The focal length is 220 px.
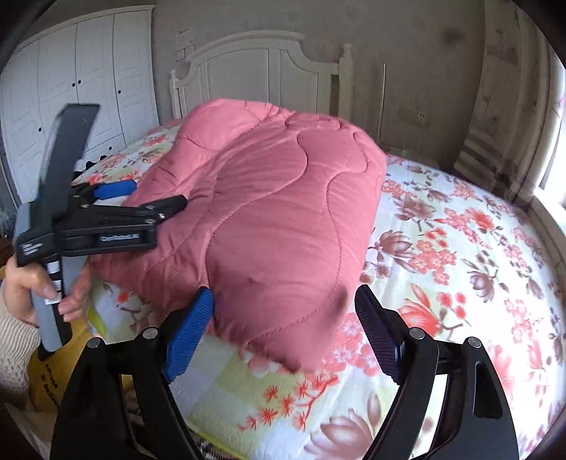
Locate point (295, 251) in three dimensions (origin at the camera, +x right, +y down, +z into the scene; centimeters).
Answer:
(0.7, 0.9, 12.6)

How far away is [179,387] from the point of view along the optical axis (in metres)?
0.13

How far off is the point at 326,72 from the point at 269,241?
1208mm

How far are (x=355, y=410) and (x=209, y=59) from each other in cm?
186.3

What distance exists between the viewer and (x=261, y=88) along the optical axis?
1158 millimetres

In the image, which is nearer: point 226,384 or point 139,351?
point 139,351

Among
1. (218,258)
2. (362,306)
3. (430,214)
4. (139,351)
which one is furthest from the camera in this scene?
(430,214)

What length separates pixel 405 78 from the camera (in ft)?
2.50

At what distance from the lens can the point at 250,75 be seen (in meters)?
1.13

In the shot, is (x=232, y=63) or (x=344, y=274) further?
(x=232, y=63)

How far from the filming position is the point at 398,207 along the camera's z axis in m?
0.31

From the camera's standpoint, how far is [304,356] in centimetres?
10.2

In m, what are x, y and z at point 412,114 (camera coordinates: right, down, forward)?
(0.663, -0.621, 0.860)

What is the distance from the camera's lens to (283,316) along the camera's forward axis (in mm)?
107

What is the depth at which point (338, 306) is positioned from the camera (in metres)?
0.12

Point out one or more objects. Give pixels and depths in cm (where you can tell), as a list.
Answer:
- yellow bag (46, 382)
- garment (283, 219)
- floral cover (442, 248): 24.1 cm

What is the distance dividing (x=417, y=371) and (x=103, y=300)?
0.945ft

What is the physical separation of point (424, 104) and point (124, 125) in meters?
2.48
